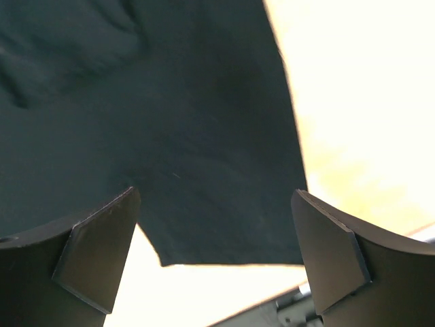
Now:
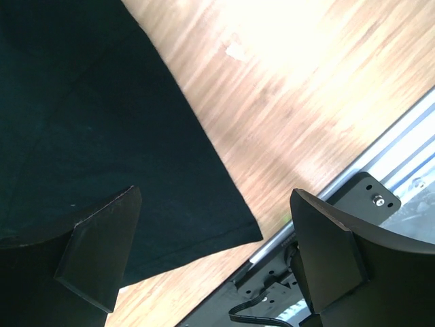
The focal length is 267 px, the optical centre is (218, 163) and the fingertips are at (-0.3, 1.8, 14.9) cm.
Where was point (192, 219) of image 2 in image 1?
[262, 223]
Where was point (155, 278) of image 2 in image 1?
[211, 268]
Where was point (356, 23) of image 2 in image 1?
out of view
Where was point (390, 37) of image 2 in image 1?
out of view
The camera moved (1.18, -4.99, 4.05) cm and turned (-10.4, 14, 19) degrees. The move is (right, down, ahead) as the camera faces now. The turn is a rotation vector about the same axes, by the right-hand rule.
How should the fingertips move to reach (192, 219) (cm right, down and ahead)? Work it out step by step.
Match in image 1: (262, 223)
Lens distortion: small
Corrected for the turn = (262, 223) rotated by (10.4, -14, -19) degrees = (206, 167)
Disparity in y = 167 − 219 = -52 px
Pixels from centre = 167 − 163 = 4 px
Depth = (focal length × move down − pixels from centre × move ahead) ÷ disparity = (267 × (-4.99) − 4 × 4.05) ÷ (-52) = (-1332.33 − 16.2) ÷ (-52) = -1348.53 ÷ (-52) = 25.9 cm
Right of the camera = (x − centre x) × depth ÷ focal length = (192 − 218) × 25.9 ÷ 267 = -2.5 cm
Down from the camera = (y − centre y) × depth ÷ focal length = (219 − 163) × 25.9 ÷ 267 = 5.4 cm
From the fingertips = (right, down, depth) − fingertips = (-2.5, 5.4, 25.9) − (-0.3, 1.8, 14.9) = (-2.2, 3.6, 11.0) cm
Is that point where the fingertips would close? no
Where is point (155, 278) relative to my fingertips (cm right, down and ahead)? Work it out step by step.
Match in image 1: (211, 268)
Lens distortion: small
Corrected for the turn = (211, 268) rotated by (10.4, -14, -19) degrees = (173, 225)
Disparity in y = 225 − 278 = -53 px
Pixels from centre = 225 − 163 = 62 px
Depth = (focal length × move down − pixels from centre × move ahead) ÷ disparity = (267 × (-4.99) − 62 × 4.05) ÷ (-53) = (-1332.33 − 251.1) ÷ (-53) = -1583.43 ÷ (-53) = 29.9 cm
Right of the camera ≈ -7.0 cm
Down from the camera ≈ 13.0 cm
From the fingertips = (right, down, depth) − fingertips = (-7.0, 13.0, 29.9) − (-0.3, 1.8, 14.9) = (-6.7, 11.2, 15.0) cm
Is that point where the fingertips would close? no
